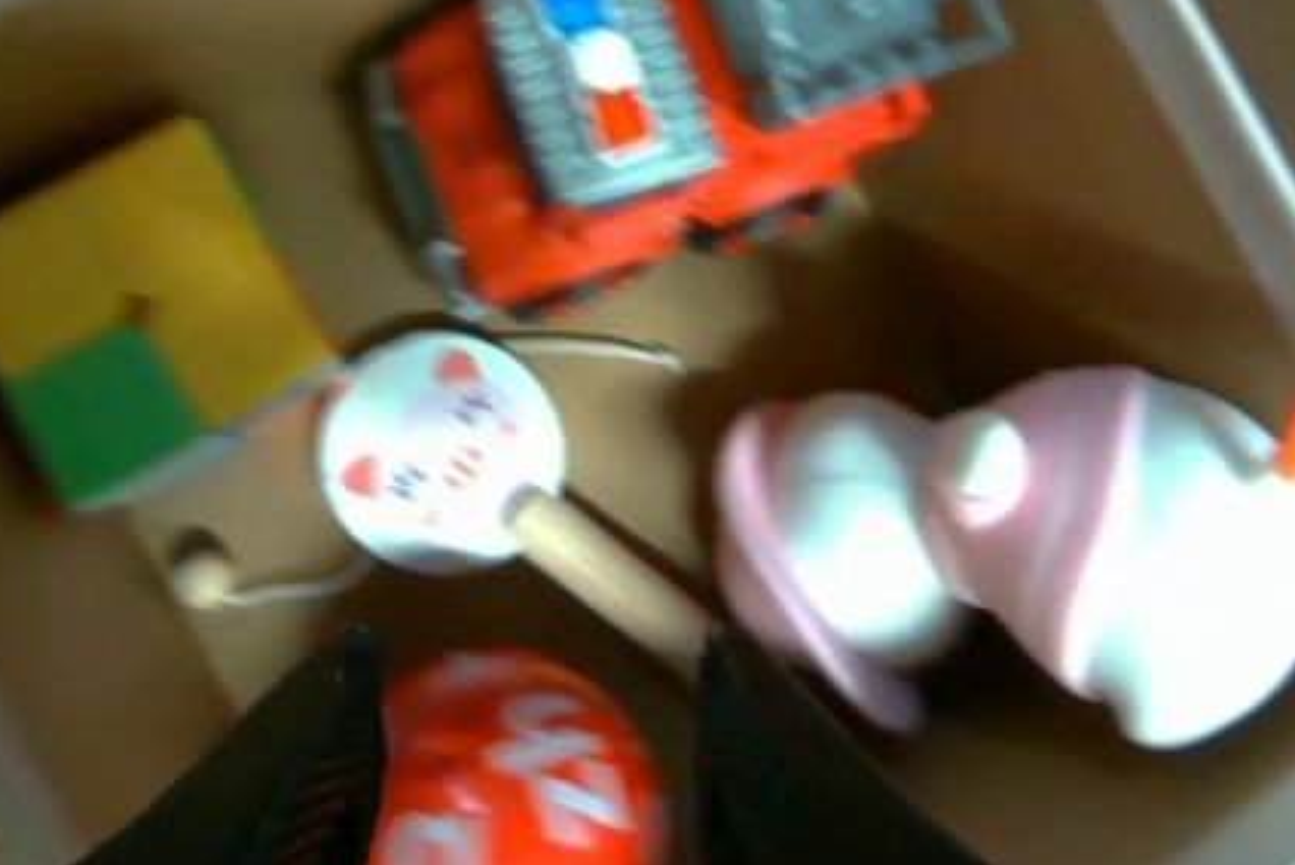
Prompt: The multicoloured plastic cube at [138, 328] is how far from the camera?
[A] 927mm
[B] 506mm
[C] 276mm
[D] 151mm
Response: [D]

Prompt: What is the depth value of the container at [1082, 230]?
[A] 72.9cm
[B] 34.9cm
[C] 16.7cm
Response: [C]

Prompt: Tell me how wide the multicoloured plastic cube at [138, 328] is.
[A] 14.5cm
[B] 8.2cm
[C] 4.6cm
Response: [C]

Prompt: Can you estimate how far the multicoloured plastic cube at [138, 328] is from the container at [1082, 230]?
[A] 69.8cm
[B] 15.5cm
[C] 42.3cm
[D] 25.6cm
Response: [B]

